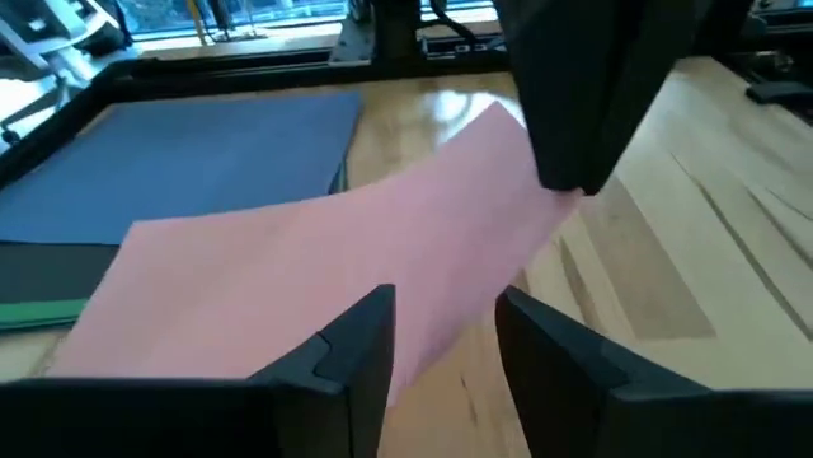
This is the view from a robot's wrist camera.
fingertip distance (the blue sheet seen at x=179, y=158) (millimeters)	381
